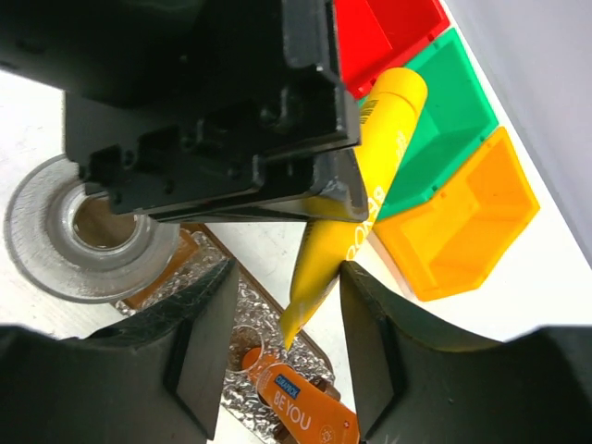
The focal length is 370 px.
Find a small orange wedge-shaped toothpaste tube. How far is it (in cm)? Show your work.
Position in the image: (315, 418)
Endpoints: (284, 424), (312, 384)
Apparent span = sqrt((312 - 284)**2 + (424 - 384)**2) = 49 px
Physical span ~ 3.2 cm
Depth = focal length * physical span / apparent span = 370 * 3.2 / 49 = 24.2 cm
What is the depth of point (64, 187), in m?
0.22
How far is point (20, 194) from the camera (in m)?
0.18
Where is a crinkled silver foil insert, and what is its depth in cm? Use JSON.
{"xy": [241, 401], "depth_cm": 27.4}
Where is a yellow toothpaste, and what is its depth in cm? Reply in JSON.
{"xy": [391, 110], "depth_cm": 16.9}
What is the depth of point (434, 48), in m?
0.36
